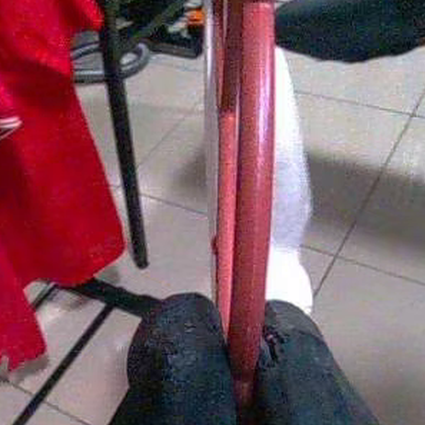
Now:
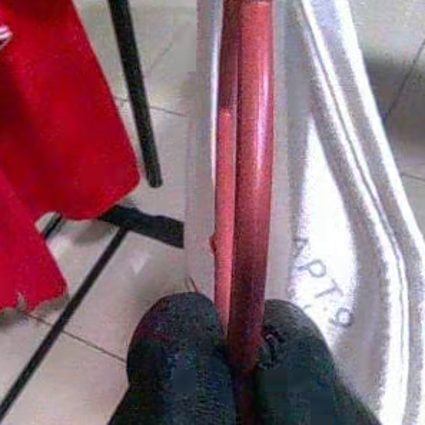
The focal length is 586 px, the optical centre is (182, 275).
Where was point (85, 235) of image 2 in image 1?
[72, 310]
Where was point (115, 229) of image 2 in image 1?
[101, 306]
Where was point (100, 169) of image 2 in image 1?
[92, 247]
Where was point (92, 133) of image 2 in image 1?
[86, 214]
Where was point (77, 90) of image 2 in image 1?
[76, 175]
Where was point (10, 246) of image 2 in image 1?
[2, 313]
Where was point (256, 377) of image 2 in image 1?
on the gripper
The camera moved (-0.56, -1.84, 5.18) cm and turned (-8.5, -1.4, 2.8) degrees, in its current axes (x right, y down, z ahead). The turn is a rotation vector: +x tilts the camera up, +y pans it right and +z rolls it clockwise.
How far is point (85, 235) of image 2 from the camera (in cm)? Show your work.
In image 1: (72, 310)
Lens distortion: small
Corrected for the turn = (72, 310) rotated by (8.5, 1.4, -2.8) degrees = (86, 228)
Disparity in y = 228 - 235 = -7 px, too small to triangulate
Depth by eye ≈ 107.5 cm
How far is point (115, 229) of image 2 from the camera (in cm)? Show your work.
In image 1: (101, 306)
Lens distortion: small
Corrected for the turn = (101, 306) rotated by (8.5, 1.4, -2.8) degrees = (115, 223)
Disparity in y = 223 - 229 = -6 px, too small to triangulate
Depth by eye ≈ 107.4 cm
